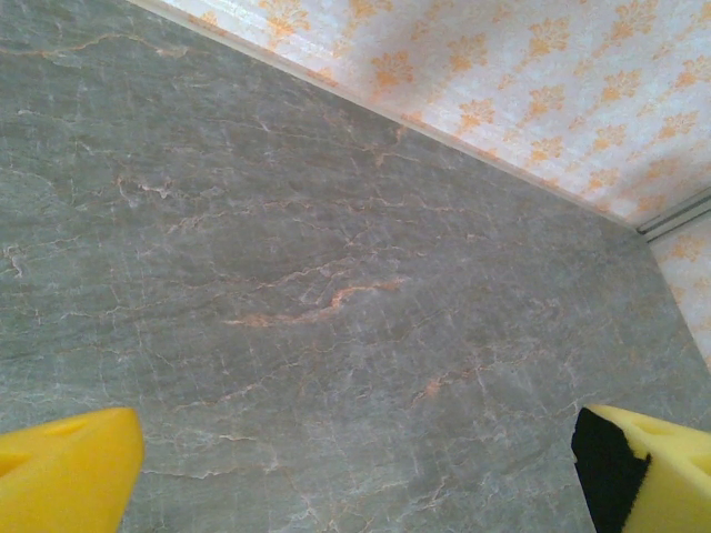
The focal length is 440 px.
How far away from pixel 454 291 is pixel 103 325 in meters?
0.32

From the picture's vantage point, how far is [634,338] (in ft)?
1.98

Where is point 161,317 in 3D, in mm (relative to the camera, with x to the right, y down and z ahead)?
(-127, 33, 294)

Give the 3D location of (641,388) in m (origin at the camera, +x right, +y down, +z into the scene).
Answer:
(0.371, 0.154, 0.551)

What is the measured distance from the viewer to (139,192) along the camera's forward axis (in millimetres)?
330

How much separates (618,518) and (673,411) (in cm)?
62.6

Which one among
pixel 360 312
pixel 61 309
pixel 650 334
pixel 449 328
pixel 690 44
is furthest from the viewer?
pixel 650 334

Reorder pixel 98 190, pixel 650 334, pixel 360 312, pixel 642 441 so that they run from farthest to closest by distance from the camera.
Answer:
pixel 650 334 > pixel 360 312 > pixel 98 190 > pixel 642 441

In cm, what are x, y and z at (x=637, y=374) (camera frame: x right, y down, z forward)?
(37.1, 13.9, 55.9)

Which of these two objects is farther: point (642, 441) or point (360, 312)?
point (360, 312)

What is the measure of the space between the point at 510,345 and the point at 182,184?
0.36 metres

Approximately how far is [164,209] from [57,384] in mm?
144

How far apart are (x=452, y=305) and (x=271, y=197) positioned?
21.0cm

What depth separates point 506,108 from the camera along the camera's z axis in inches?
23.71

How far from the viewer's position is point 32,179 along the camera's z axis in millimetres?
295

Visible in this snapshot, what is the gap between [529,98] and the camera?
59.0cm

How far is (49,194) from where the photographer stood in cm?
29.5

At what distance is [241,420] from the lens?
289mm

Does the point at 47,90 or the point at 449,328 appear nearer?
the point at 47,90

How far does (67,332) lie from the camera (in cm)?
26.2

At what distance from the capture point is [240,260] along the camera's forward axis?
346 mm

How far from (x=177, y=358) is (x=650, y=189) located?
2.700ft

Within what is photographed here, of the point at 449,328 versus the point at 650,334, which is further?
the point at 650,334
